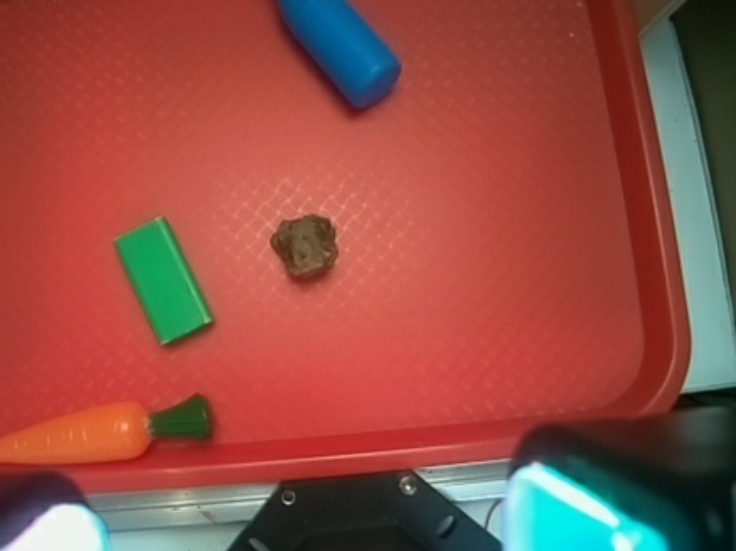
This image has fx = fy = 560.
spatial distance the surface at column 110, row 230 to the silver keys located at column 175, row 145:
can't see any silver keys
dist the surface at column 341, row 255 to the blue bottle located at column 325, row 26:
12.7 centimeters
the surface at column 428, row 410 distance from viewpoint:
30.9 centimeters
